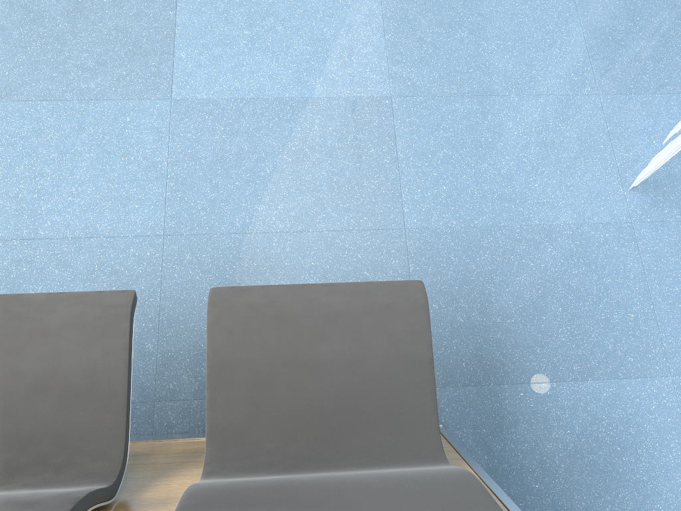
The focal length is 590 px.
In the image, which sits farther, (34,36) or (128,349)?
(34,36)

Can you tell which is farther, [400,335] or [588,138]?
[588,138]

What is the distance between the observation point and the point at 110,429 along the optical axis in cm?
121

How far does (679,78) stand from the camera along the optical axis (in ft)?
6.95

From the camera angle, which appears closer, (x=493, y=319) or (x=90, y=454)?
(x=90, y=454)

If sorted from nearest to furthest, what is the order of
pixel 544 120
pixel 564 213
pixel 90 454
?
pixel 90 454, pixel 564 213, pixel 544 120

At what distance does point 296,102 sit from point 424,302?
97cm

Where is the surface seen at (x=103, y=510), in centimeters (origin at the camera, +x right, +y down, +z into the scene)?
(-44, 47, 109)

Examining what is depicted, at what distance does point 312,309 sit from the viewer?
130cm

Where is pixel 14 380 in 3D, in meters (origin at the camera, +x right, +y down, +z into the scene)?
(-0.68, 0.26, 1.22)

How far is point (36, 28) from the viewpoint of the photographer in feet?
6.66

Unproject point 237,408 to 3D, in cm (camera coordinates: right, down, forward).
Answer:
(-22, 32, 124)

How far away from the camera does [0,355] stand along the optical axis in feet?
4.04

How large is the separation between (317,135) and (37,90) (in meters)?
0.93

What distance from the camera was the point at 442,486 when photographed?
0.96 meters

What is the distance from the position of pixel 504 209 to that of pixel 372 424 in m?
0.93

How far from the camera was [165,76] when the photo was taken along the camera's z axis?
1.99m

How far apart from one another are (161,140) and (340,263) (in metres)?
0.71

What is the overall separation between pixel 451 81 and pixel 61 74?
1.32 meters

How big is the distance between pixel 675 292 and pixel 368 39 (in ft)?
4.31

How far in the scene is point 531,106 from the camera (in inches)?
80.2

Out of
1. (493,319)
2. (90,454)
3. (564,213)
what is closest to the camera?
(90,454)

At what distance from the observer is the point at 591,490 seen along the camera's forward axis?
1.59 metres
